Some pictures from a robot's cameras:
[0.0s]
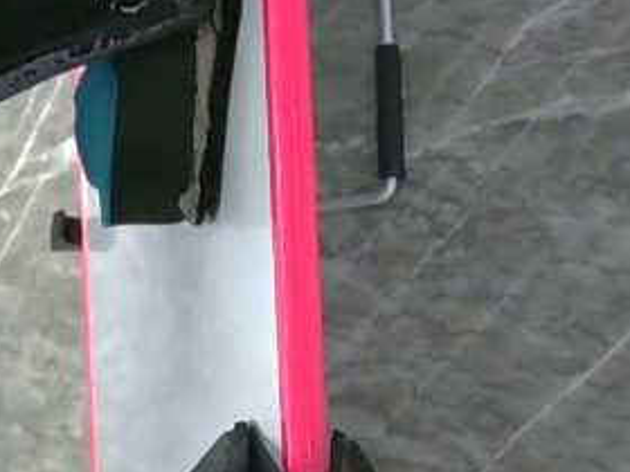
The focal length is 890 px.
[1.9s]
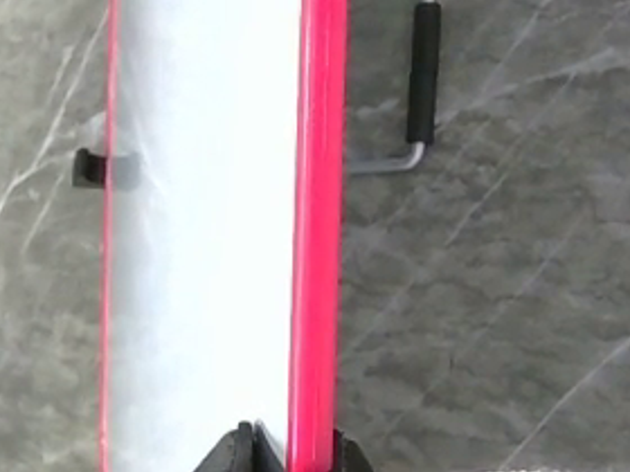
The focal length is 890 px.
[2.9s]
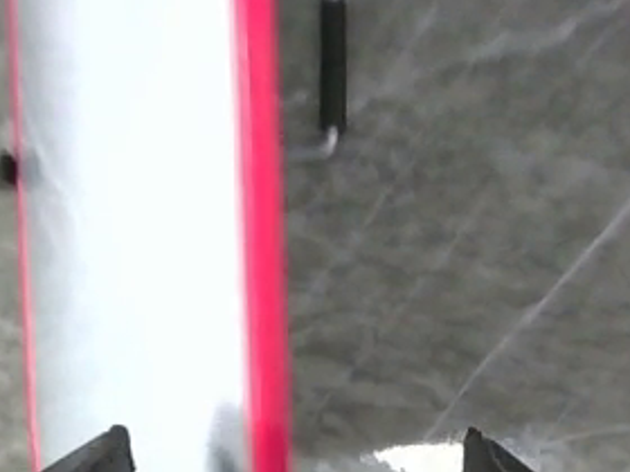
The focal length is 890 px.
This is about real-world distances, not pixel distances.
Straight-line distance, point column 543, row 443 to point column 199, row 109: 21 cm.
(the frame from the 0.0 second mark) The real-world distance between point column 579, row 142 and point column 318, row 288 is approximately 22 cm.
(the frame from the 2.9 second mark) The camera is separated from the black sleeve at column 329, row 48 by 36 cm.
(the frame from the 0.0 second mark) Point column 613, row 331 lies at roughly 31 cm from the camera.
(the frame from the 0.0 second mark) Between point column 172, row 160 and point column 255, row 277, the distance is 3 cm.
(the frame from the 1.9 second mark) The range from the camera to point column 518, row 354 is 32 cm.
